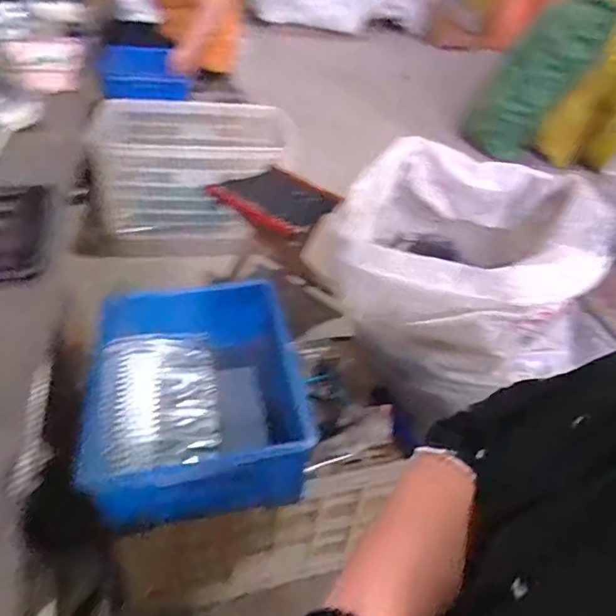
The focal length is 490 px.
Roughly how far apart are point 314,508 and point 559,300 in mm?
451

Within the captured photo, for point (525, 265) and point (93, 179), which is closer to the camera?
point (525, 265)

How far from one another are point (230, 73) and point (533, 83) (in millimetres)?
1516

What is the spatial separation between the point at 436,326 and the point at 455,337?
0.029m

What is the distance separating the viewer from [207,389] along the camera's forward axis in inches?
30.99

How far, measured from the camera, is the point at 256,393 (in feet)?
2.660

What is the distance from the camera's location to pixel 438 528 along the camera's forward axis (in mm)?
299

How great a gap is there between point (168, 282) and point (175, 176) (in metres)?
0.359

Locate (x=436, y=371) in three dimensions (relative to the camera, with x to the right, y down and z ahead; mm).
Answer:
(174, 86, 669)

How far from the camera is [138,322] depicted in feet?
2.559

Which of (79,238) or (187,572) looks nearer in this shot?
(187,572)

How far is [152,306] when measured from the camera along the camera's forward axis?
0.779 m

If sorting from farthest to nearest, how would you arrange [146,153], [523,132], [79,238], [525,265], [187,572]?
1. [523,132]
2. [79,238]
3. [146,153]
4. [187,572]
5. [525,265]

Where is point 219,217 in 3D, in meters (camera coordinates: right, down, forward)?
(-0.294, -0.300, 1.648)

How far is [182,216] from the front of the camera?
1655 mm

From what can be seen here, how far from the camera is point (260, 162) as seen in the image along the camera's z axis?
1589mm

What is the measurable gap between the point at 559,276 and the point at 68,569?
0.812 m

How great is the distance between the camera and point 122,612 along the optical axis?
75.8cm

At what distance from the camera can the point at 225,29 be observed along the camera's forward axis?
7.960ft

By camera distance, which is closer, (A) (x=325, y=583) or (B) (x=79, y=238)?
(A) (x=325, y=583)

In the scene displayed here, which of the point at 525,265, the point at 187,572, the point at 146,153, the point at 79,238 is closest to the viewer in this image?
the point at 525,265

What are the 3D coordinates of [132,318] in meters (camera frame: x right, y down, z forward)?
(-0.276, 0.017, 0.776)

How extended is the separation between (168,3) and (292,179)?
1.573 metres
